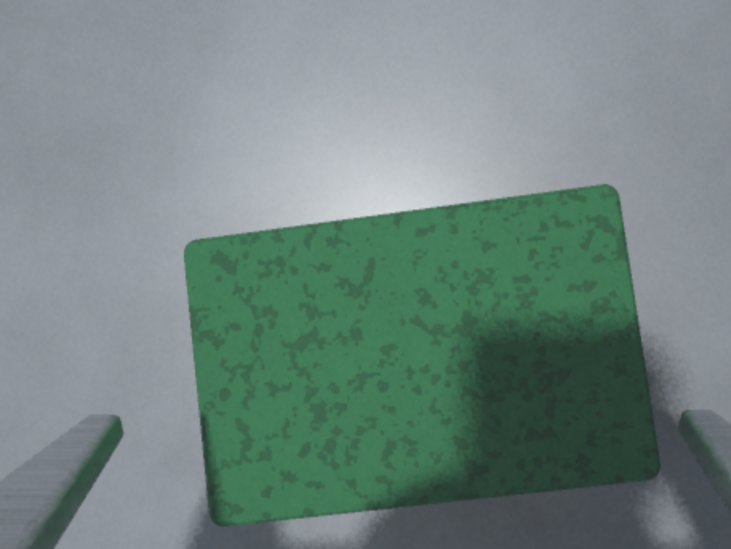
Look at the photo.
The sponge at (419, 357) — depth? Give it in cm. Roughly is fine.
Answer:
Roughly 15 centimeters
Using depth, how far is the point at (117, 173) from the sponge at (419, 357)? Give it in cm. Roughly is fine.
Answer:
Roughly 12 centimeters
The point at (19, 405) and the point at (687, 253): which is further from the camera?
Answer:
The point at (19, 405)
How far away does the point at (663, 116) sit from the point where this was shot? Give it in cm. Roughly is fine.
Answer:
Roughly 18 centimeters
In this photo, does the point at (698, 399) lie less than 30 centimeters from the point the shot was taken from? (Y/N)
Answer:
Y
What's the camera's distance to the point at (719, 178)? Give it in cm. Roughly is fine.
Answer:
Roughly 18 centimeters
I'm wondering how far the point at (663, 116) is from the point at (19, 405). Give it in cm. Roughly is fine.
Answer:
Roughly 22 centimeters
